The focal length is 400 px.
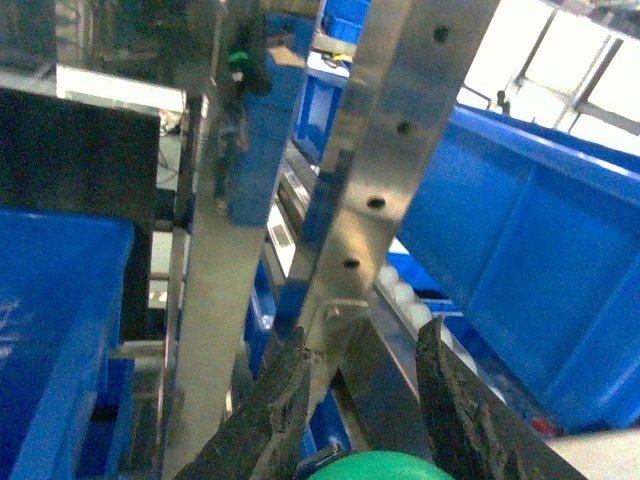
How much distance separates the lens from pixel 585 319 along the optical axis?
0.254 m

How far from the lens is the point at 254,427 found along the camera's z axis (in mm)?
68

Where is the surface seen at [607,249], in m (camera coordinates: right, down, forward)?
(0.172, 0.004, 0.244)

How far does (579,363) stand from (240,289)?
0.220 meters

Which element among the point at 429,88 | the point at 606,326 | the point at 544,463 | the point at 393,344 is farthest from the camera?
the point at 393,344

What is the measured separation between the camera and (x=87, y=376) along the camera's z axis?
0.260m

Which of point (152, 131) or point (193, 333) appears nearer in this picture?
point (193, 333)

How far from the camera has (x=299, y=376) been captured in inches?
3.15

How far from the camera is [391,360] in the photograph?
0.273 metres

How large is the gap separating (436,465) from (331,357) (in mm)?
247

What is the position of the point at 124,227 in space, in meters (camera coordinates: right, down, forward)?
(-0.211, -0.016, 0.423)

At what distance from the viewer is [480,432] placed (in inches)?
2.61

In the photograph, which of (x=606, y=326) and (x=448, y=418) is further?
(x=606, y=326)

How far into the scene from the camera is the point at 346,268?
0.894ft

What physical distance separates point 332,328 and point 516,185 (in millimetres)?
186

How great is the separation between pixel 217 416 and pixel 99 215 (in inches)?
10.39

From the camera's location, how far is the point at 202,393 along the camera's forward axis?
0.845 ft
